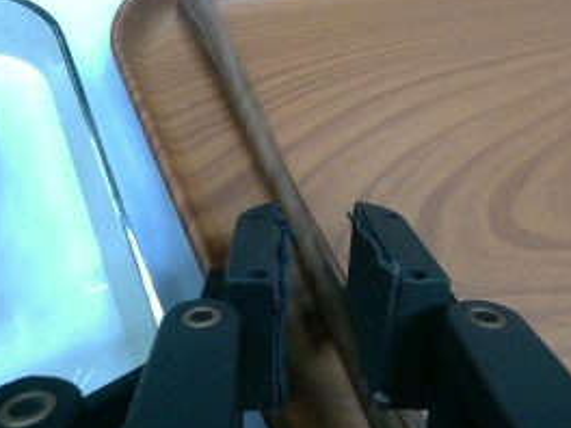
the surface at (541, 76) to the wooden tray near (507, 130) straight line = 3.2 centimeters
the surface at (180, 284) to the surface at (297, 323) straight line = 3.1 centimeters
the surface at (476, 416) to the surface at (50, 286) straight line = 9.7 centimeters
the surface at (539, 269) to the surface at (559, 14) straight line = 11.6 centimeters
estimated depth of the wooden tray near (507, 130) = 15.1 centimeters
the surface at (539, 269) range from camera = 12.7 centimeters
